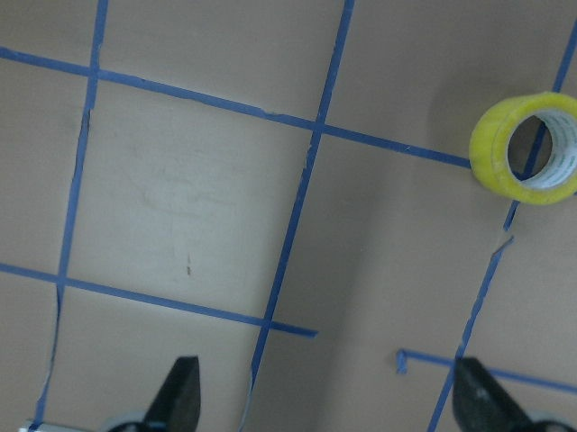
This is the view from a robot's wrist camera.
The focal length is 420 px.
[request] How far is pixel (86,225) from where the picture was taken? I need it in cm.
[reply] 46.1 centimetres.
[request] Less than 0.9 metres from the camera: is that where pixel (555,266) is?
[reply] Yes.
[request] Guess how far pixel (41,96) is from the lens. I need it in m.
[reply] 0.423 metres.
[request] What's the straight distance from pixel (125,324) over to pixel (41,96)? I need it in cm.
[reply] 26.3 centimetres.
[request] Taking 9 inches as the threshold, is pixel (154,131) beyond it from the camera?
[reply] Yes.
